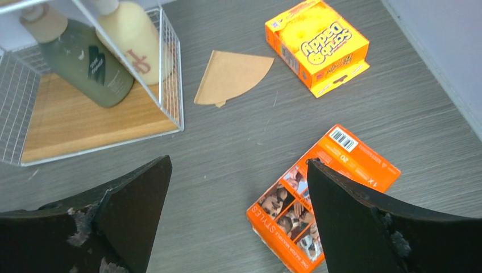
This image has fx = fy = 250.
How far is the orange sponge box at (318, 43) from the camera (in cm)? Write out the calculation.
Physical size ≈ 10.9 cm
Edges: (291, 68), (344, 20)
Size in pixels = sqrt((344 - 291)^2 + (68 - 20)^2) = 72 px
Distance from the camera = focal length * physical size / size in pixels = 250 * 10.9 / 72 = 37.8 cm
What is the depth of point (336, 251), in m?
0.10
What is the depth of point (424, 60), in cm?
38.2
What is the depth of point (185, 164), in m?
0.38
